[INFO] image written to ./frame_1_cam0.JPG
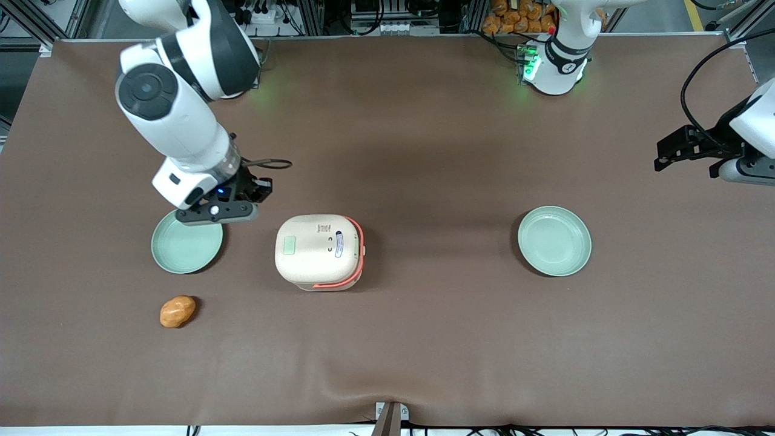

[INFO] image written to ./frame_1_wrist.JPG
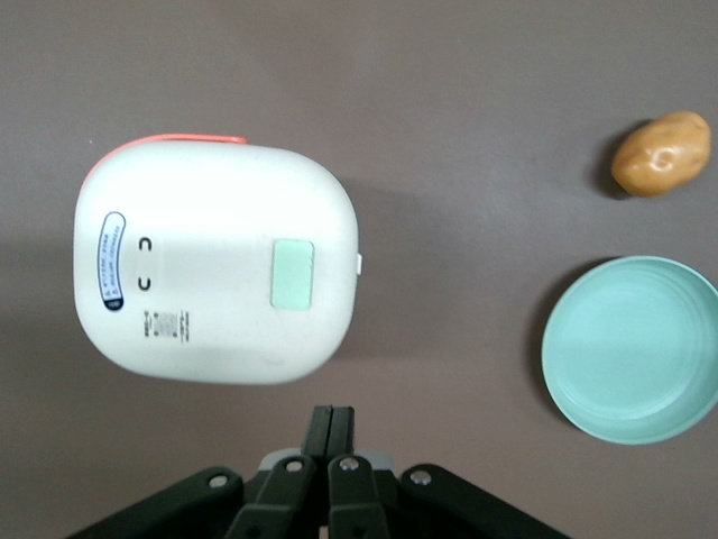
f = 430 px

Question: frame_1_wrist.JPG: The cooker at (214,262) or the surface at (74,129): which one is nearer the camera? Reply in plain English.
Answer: It looks like the cooker at (214,262) is nearer.

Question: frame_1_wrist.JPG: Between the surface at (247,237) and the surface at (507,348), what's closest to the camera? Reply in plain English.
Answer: Looks like the surface at (247,237).

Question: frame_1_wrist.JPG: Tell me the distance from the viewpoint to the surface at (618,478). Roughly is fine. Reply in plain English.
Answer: Its depth is about 48 centimeters.

